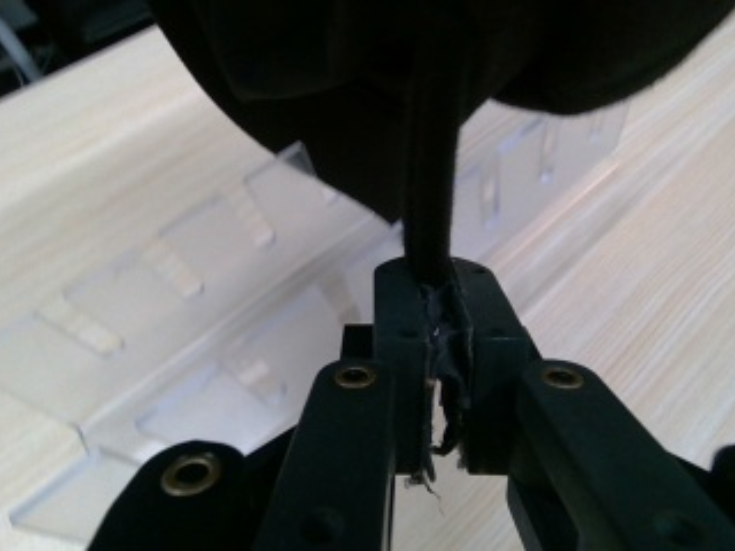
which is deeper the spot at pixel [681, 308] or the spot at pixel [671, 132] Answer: spot at pixel [671, 132]
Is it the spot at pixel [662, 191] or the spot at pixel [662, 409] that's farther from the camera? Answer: spot at pixel [662, 191]
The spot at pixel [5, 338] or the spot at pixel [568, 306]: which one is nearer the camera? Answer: spot at pixel [5, 338]
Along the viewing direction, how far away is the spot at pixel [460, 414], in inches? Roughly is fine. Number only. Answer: 3
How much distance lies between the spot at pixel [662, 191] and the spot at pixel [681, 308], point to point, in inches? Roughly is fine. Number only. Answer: 3
